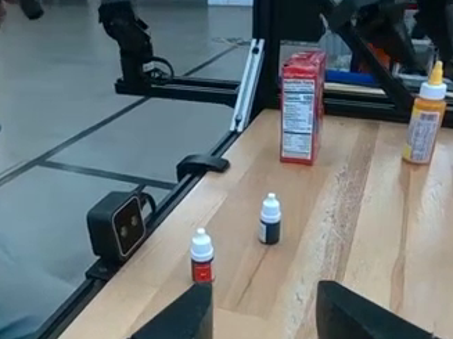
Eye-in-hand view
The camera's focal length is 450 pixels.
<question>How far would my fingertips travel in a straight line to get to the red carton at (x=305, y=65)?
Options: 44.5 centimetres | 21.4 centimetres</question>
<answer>44.5 centimetres</answer>
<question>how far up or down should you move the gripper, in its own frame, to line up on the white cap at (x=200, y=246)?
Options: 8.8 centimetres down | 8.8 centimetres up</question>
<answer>8.8 centimetres down</answer>
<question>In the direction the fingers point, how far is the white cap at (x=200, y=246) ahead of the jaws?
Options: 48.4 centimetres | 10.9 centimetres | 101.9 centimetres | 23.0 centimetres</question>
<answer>23.0 centimetres</answer>
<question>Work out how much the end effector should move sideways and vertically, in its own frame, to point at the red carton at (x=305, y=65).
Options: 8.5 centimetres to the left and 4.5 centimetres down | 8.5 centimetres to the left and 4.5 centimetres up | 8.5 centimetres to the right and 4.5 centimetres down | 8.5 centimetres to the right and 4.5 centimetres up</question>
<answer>8.5 centimetres to the right and 4.5 centimetres up</answer>
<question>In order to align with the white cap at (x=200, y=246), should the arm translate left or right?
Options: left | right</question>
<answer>left</answer>
